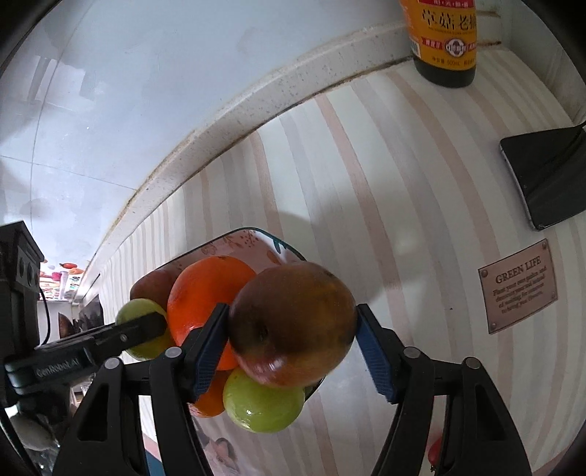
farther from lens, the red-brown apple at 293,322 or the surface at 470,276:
the surface at 470,276
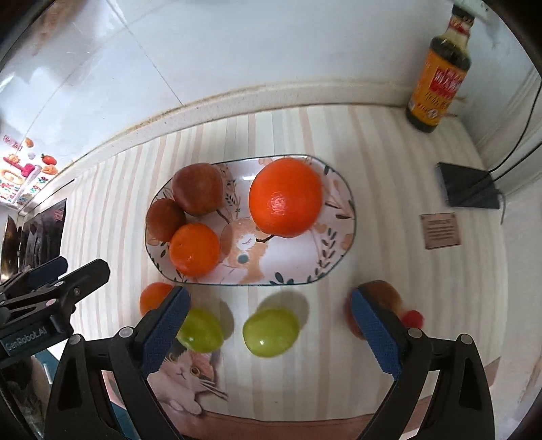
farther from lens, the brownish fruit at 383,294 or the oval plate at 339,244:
the oval plate
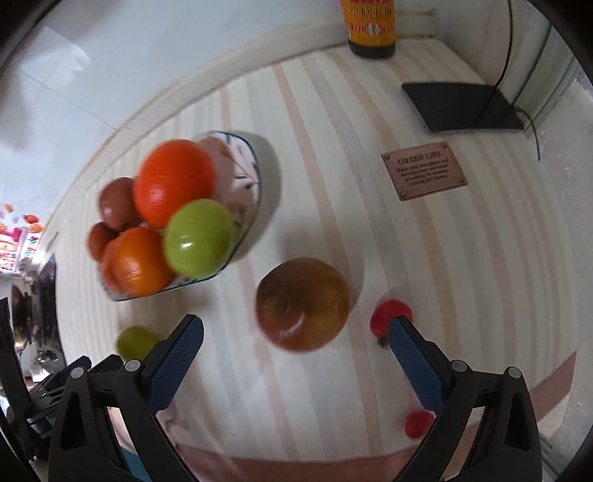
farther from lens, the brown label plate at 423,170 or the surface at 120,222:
the surface at 120,222
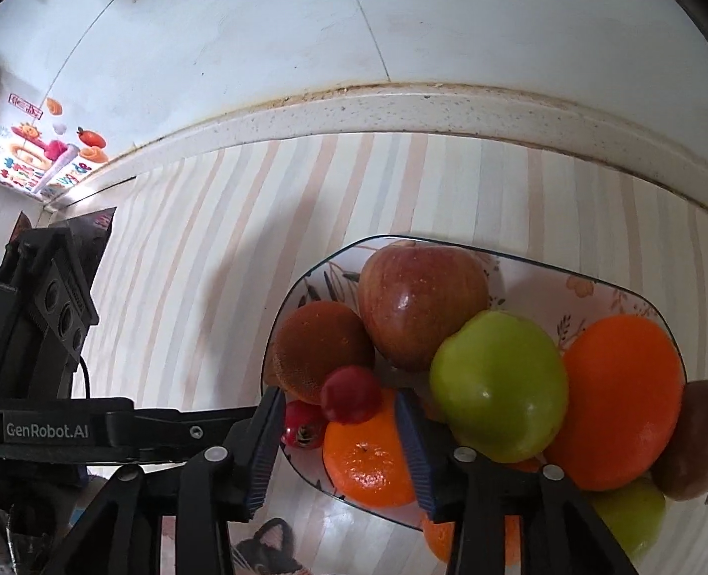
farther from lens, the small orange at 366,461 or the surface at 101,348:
the surface at 101,348
